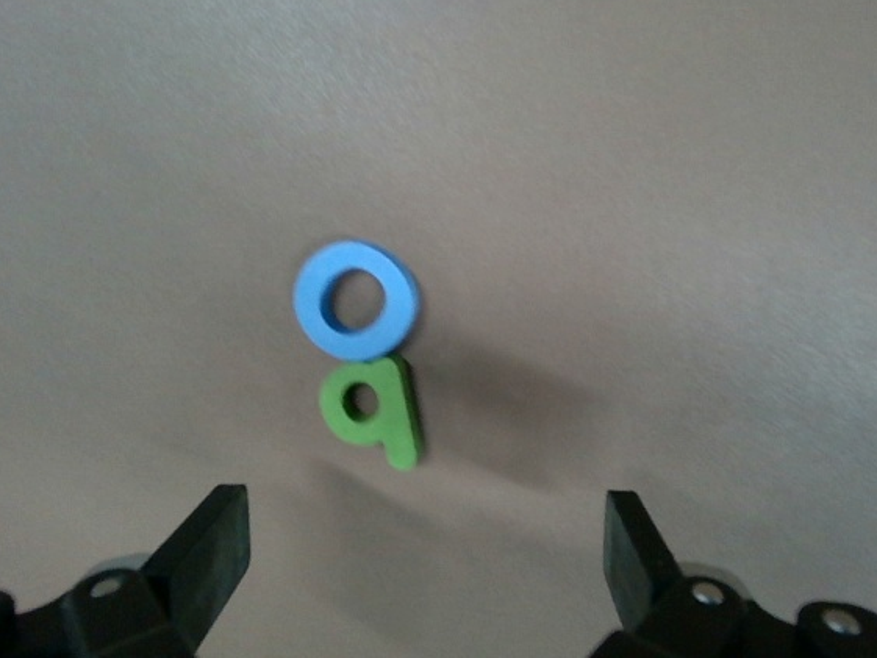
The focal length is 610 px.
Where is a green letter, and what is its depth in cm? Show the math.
Position in the image: (375, 408)
Edges: (329, 425), (417, 410)
Apparent span = √((417 − 329)² + (425 − 410)²) = 89 px
Actual span ≈ 2.5 cm
Distance from the camera = focal length × actual span ÷ apparent span = 610 × 2.5 ÷ 89 = 17.1 cm
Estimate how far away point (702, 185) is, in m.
0.161
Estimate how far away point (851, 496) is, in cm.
17.0
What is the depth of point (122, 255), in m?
0.175
